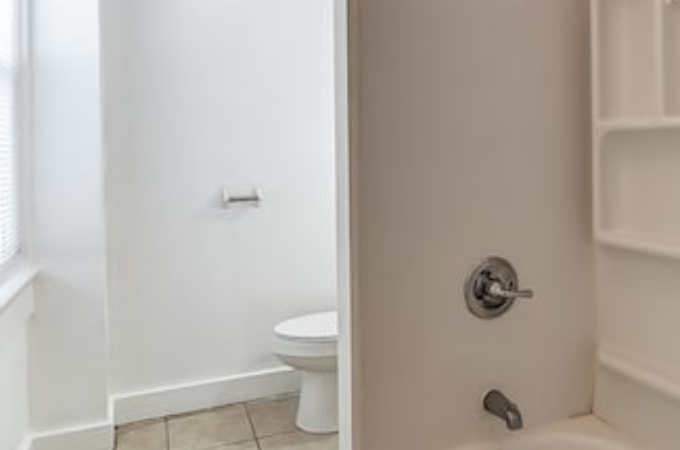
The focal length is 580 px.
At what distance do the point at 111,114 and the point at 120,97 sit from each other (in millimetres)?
83

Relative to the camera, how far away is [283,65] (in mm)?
3022

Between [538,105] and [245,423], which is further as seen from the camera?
[245,423]

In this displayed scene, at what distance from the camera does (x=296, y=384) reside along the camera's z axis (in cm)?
319

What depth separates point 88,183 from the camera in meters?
2.65

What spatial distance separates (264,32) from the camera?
9.76 ft

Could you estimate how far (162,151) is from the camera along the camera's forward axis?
9.54 feet

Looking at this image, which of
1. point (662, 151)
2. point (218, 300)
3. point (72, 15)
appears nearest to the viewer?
point (662, 151)

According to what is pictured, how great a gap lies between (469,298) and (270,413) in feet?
5.80

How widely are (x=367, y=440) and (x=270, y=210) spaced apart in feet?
5.80

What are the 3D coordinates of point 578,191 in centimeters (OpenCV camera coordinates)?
(67, -9, 155)

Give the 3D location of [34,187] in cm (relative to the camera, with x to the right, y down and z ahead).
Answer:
(-120, -17, 265)

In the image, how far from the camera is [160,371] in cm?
303

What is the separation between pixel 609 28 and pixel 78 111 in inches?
84.5

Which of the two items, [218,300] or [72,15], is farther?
[218,300]

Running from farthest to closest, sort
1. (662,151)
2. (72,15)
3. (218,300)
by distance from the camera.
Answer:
1. (218,300)
2. (72,15)
3. (662,151)

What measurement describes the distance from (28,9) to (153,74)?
52 cm

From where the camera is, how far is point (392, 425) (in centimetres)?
149

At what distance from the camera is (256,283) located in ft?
10.2

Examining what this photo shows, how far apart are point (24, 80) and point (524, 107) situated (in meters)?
2.07

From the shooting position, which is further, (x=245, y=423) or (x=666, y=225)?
(x=245, y=423)

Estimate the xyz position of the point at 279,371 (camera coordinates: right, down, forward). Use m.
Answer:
(-0.27, 0.73, 3.17)

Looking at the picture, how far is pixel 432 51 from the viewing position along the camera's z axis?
55.4 inches
